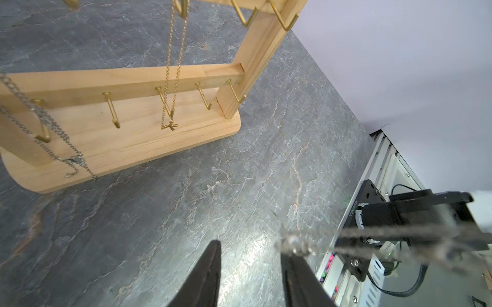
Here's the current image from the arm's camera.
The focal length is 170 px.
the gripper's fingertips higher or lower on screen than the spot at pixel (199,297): higher
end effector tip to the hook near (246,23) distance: 6.7 inches
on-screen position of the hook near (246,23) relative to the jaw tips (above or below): above
